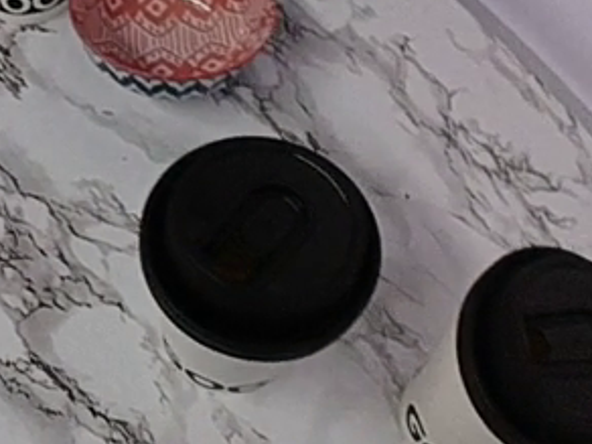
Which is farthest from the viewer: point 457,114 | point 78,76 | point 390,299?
point 457,114

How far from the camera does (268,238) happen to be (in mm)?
242

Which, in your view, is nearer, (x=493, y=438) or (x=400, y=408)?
(x=493, y=438)

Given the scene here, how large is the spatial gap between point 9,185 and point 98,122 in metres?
0.07

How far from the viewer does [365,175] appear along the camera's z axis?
1.362 ft

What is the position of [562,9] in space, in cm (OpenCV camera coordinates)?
(20.2, -15.9, 48.6)

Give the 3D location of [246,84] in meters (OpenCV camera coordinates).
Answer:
(-0.030, -0.086, 0.430)

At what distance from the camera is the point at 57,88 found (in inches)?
15.73

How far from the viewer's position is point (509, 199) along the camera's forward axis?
43.2 centimetres

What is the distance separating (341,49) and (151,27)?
12.7cm

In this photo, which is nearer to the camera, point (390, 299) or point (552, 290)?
point (552, 290)

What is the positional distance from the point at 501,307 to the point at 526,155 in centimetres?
22.7

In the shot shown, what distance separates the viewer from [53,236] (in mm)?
353

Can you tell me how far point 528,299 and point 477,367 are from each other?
1.31 inches

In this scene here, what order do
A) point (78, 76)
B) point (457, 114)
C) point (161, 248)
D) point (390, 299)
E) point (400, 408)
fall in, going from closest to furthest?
point (161, 248) → point (400, 408) → point (390, 299) → point (78, 76) → point (457, 114)

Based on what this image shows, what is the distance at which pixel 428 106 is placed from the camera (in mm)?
455

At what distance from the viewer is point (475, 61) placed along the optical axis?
1.599 ft

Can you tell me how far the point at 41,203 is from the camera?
0.36m

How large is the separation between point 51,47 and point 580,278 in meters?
0.33

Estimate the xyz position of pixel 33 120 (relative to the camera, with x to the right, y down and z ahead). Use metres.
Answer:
(-0.151, -0.061, 0.384)

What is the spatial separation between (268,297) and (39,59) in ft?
0.87

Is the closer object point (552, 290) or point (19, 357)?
point (552, 290)

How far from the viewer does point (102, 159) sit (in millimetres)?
382
